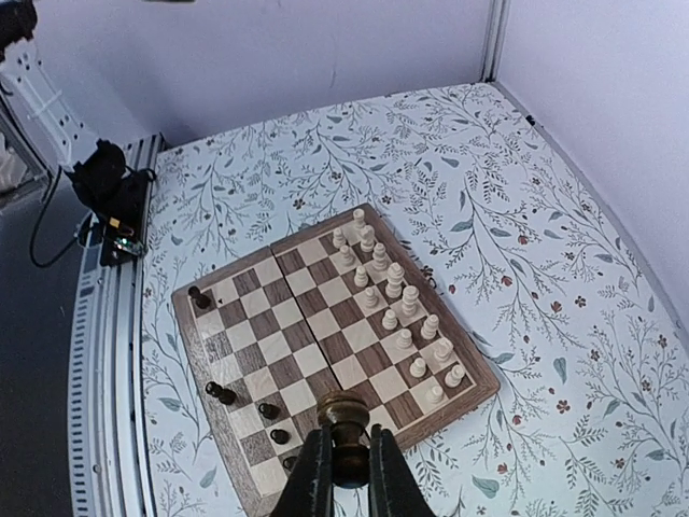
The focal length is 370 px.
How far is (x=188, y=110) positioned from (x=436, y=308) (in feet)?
1.958

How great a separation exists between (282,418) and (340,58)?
63.2cm

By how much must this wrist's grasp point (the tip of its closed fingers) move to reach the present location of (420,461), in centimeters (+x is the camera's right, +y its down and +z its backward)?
(7.4, 15.7, -23.6)

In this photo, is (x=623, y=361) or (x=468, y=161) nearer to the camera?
(x=623, y=361)

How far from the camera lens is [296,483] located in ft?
0.220

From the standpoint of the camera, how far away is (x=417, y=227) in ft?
1.606

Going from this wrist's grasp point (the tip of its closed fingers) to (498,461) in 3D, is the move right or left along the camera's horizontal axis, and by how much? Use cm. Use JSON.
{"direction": "right", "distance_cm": 15.7}

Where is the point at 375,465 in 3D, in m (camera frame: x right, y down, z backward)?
(0.006, 0.047, -0.073)

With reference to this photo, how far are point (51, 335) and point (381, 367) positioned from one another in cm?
49.1

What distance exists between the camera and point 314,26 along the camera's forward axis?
58.0 cm

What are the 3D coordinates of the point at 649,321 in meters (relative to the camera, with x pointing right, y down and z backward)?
(0.416, 0.090, -0.380)

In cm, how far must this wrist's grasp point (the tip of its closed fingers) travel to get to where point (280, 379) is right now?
28.9

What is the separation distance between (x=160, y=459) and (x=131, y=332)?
0.175 meters

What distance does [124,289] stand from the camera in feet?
1.524

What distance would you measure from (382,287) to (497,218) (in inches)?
8.21

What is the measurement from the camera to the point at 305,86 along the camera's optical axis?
681 mm

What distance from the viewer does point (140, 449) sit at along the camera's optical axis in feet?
1.123

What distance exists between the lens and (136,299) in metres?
0.455

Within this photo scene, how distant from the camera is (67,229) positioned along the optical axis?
540mm

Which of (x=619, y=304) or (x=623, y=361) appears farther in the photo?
(x=619, y=304)

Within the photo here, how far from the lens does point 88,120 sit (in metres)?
0.577

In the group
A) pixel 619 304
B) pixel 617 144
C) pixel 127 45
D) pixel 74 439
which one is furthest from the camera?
pixel 127 45

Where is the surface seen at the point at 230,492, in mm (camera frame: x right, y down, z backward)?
(-122, 249, -319)

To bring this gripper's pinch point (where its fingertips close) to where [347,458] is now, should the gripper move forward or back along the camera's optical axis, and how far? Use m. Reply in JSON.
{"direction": "back", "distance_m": 0.017}

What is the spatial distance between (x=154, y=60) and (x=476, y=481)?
0.791 meters

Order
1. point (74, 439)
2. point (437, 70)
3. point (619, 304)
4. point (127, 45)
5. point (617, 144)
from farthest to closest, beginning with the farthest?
point (437, 70), point (127, 45), point (617, 144), point (619, 304), point (74, 439)
